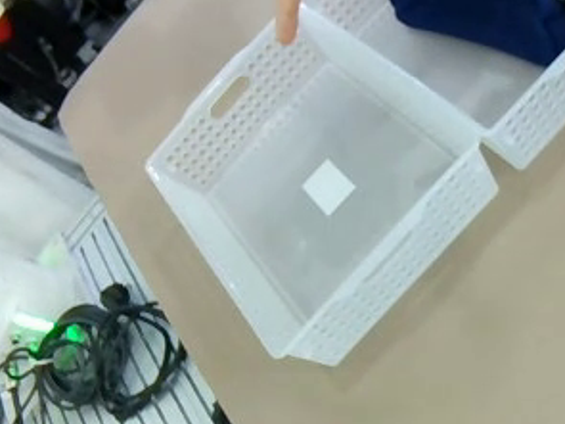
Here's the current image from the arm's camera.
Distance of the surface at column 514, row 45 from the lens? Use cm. About 55.2 centimetres from the camera.
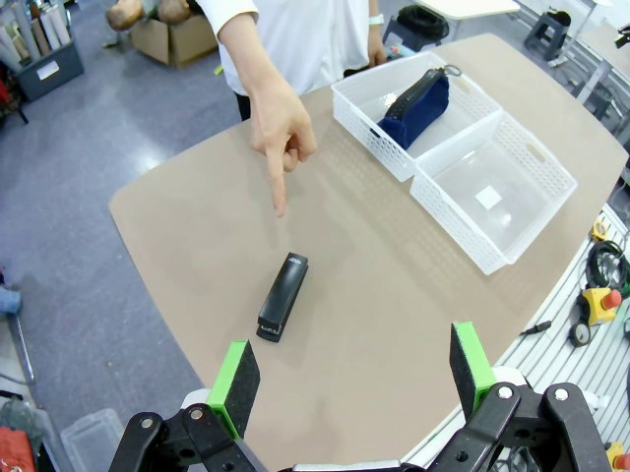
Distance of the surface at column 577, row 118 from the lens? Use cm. About 78.0 centimetres from the camera.
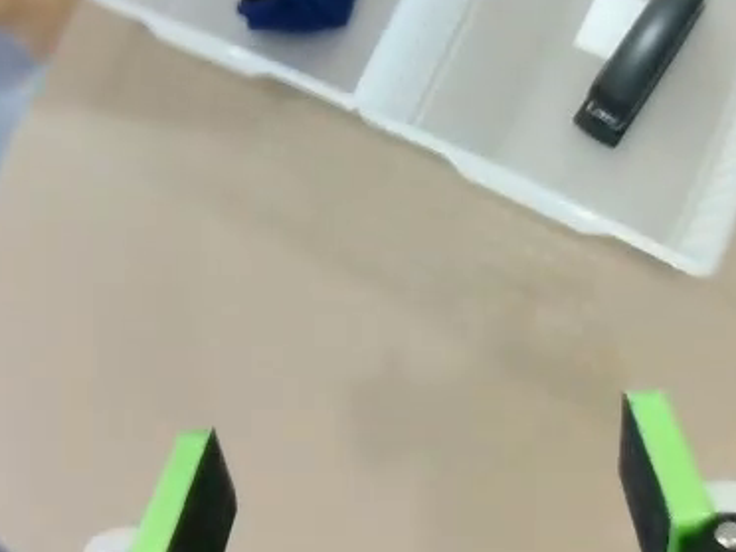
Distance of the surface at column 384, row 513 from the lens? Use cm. About 45.3 centimetres from the camera.
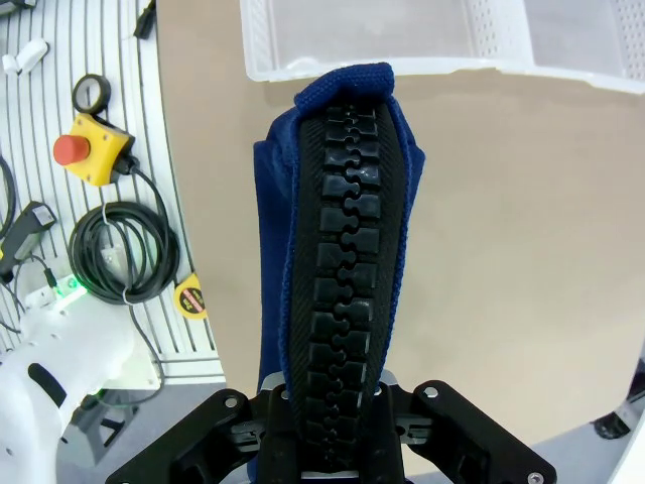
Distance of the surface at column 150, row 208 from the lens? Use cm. About 46.8 centimetres from the camera.
